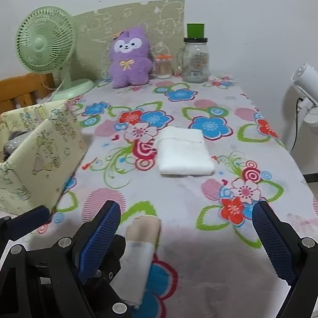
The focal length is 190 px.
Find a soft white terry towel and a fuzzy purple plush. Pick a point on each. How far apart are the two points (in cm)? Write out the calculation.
Soft white terry towel: at (183, 155), depth ≈ 24.6 cm
Fuzzy purple plush: at (130, 60), depth ≈ 51.8 cm
Difference across the image ≈ 33.3 cm
Depth difference = 51.8 - 24.6 = 27.2 cm
Total distance = sqrt(difference across the image^2 + depth difference^2) = sqrt(33.3^2 + 27.2^2) = 43.0 cm
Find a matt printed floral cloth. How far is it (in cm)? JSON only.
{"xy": [205, 188], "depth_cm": 23.5}
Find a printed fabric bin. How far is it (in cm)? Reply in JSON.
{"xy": [30, 163], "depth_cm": 15.7}
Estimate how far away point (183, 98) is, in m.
0.459
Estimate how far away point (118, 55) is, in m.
0.518
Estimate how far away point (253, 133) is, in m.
0.335
